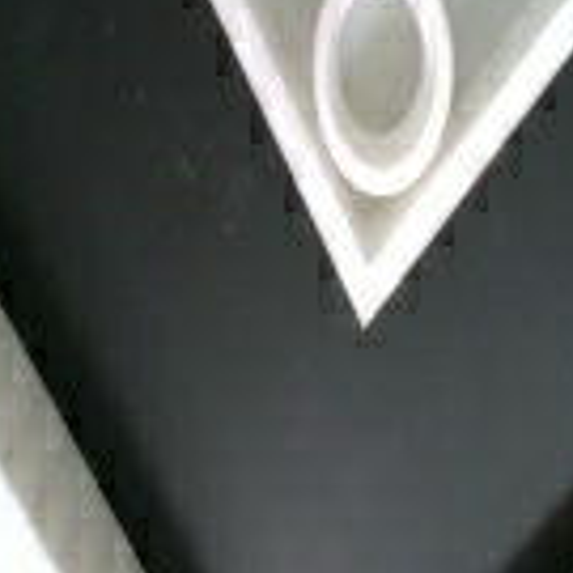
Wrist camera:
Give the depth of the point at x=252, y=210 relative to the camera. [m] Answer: 0.190 metres
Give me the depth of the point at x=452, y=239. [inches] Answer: 7.4 inches
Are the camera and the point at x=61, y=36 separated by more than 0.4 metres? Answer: No
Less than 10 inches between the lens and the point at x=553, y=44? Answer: Yes
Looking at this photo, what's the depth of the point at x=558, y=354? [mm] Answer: 190 millimetres
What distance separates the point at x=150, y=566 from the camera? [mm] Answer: 209 millimetres
